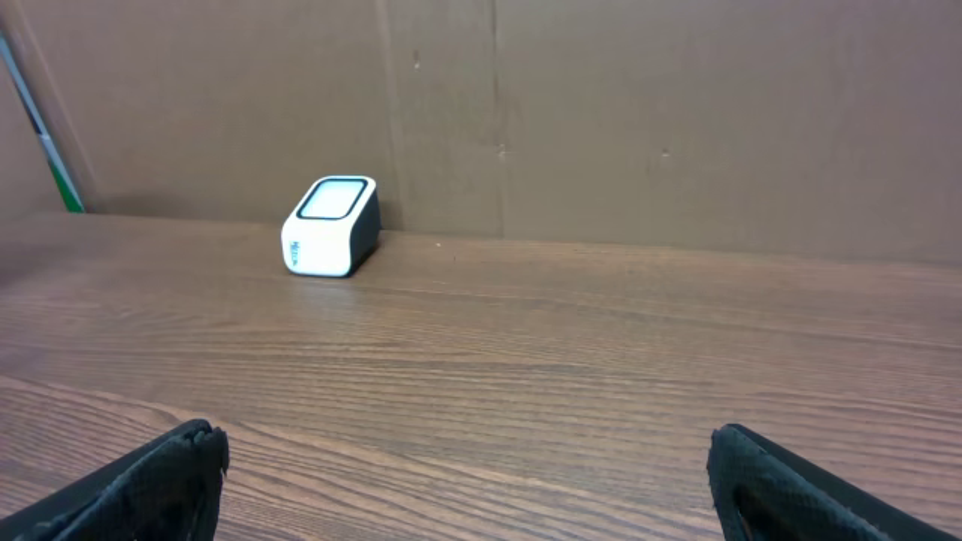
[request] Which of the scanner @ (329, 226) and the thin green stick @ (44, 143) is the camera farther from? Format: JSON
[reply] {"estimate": "thin green stick"}
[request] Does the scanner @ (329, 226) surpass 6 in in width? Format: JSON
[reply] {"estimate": false}
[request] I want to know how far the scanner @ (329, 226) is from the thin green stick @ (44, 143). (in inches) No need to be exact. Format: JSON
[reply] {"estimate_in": 28}
